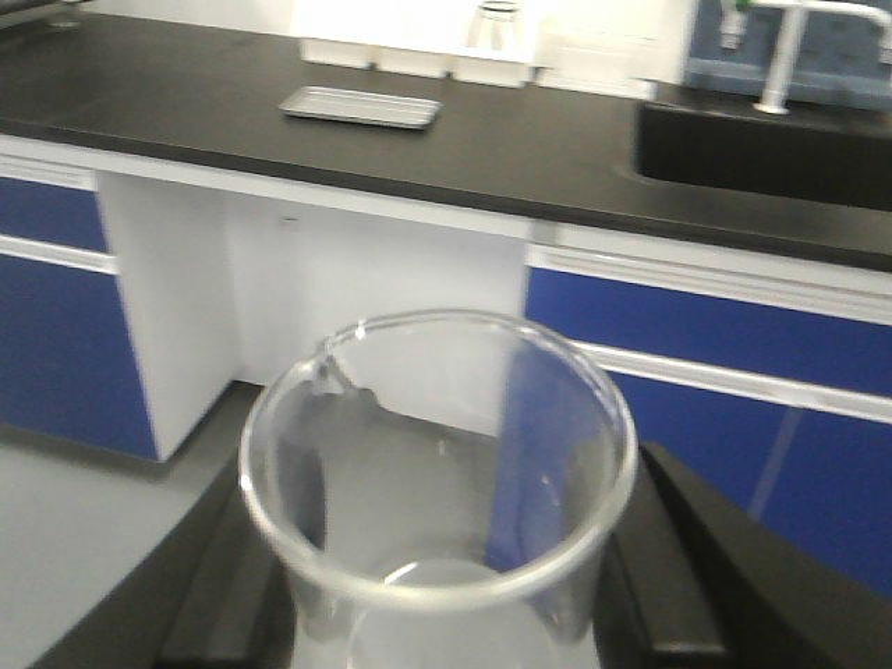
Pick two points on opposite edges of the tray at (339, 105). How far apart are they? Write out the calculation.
Actual span: about 25.2 cm
Edges: (287, 99), (435, 116)
Apparent span = sqrt((435 - 287)^2 + (116 - 99)^2) = 149 px
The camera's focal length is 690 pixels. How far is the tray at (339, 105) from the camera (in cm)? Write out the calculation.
Depth = focal length * actual span / apparent span = 690 * 25.2 / 149 = 116.7 cm
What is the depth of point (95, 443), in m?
1.37
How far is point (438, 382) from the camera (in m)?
0.12
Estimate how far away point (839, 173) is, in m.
1.25
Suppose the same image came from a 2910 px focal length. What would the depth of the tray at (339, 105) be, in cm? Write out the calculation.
Depth = focal length * actual span / apparent span = 2910 * 25.2 / 149 = 492.2 cm
